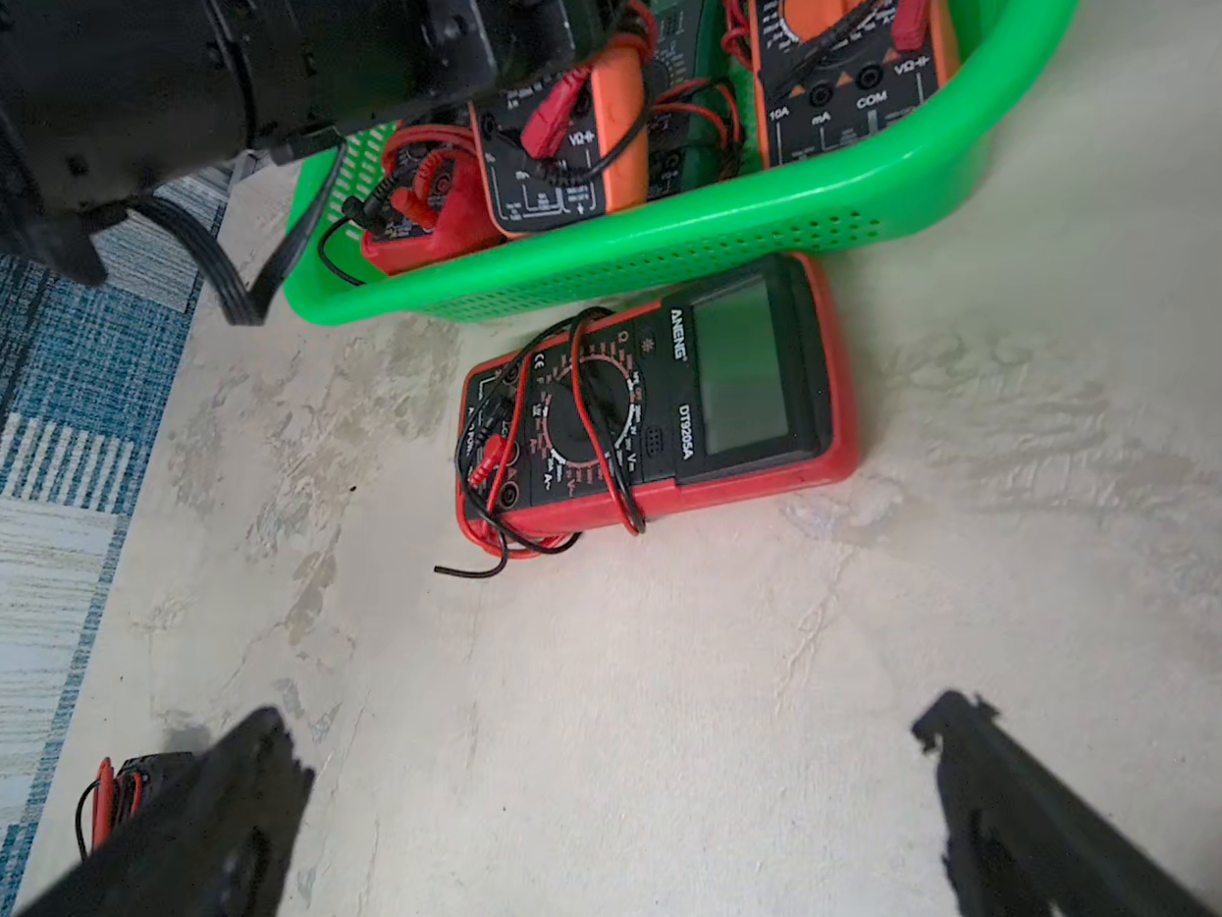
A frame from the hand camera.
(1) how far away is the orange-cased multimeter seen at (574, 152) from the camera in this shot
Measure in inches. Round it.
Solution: 10 in or so.
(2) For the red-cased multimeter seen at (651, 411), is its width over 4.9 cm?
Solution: Yes.
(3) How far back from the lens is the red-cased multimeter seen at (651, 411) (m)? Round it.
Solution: Roughly 0.28 m from the viewpoint.
